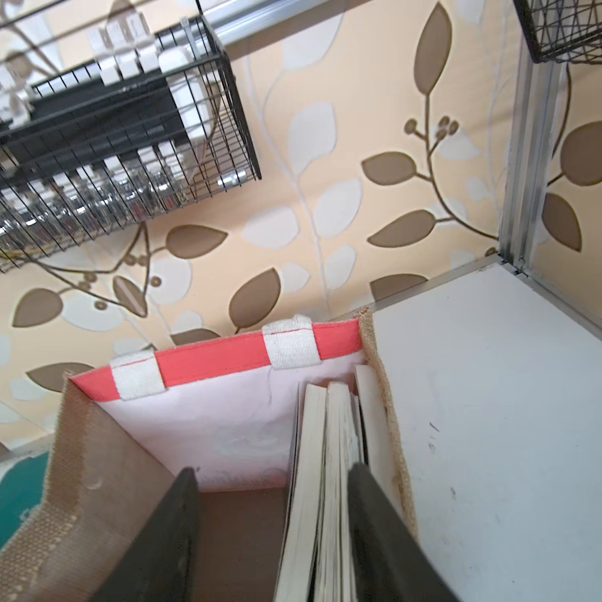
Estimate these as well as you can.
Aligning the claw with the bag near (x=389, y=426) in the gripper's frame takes 69 millimeters right and 62 millimeters down.
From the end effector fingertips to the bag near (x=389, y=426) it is 123 millimeters.
